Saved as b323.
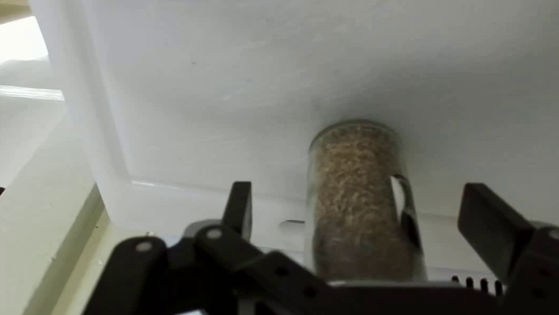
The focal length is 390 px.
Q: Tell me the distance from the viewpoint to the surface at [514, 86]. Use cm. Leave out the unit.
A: 15.2
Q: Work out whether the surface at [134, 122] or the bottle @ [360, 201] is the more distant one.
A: surface at [134, 122]
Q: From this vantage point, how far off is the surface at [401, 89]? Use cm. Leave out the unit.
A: 15.7
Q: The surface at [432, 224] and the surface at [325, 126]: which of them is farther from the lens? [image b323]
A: surface at [432, 224]
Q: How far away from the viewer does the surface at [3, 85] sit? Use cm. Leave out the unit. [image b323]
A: 76.0
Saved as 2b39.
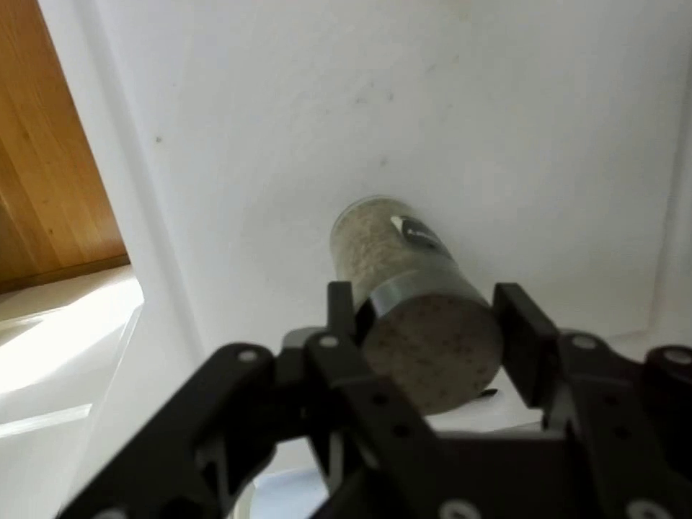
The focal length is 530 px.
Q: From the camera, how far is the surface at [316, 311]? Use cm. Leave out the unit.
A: 27.1
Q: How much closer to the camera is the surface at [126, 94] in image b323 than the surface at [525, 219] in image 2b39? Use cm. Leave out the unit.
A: 9.3
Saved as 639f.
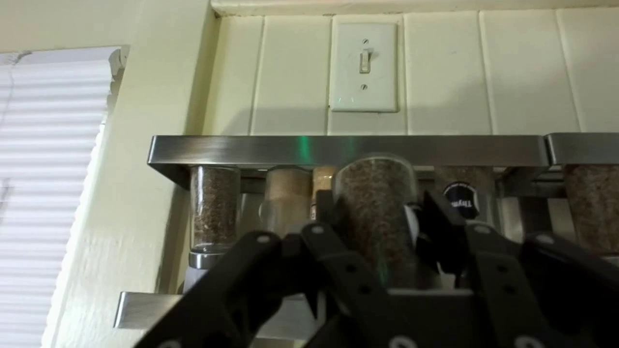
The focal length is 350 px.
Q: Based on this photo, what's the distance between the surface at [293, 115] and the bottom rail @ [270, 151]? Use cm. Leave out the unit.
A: 11.8
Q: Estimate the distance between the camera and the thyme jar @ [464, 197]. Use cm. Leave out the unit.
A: 25.4
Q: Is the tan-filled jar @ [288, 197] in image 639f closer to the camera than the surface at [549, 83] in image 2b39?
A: No.
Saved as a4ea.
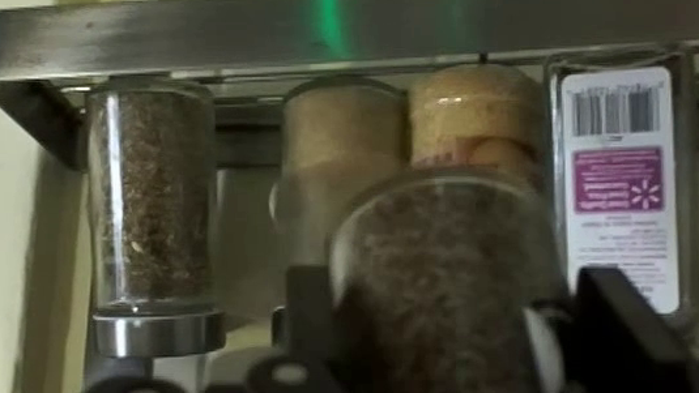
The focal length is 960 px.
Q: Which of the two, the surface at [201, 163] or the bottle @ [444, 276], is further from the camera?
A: surface at [201, 163]
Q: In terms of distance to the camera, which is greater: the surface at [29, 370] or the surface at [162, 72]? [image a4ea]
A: surface at [29, 370]
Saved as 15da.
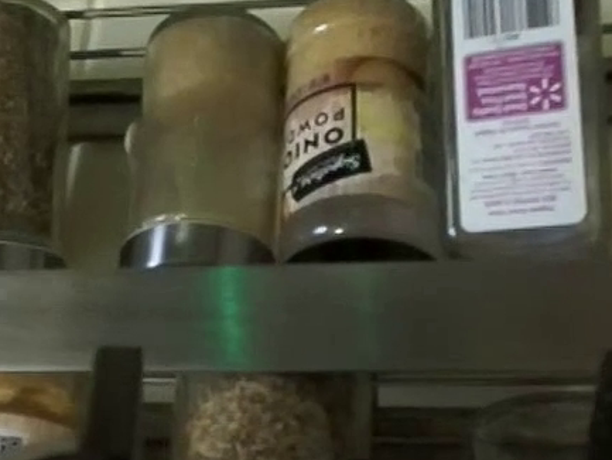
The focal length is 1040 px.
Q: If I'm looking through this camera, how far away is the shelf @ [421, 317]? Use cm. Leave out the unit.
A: 21.2
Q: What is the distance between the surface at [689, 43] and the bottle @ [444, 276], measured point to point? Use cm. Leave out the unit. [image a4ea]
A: 14.9
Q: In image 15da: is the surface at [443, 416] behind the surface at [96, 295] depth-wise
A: Yes.
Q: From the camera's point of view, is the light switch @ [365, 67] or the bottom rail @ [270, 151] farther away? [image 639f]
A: light switch
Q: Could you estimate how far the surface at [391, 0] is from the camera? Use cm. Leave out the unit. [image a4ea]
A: 28.1
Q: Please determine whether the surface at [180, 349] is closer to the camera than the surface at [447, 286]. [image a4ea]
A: No.
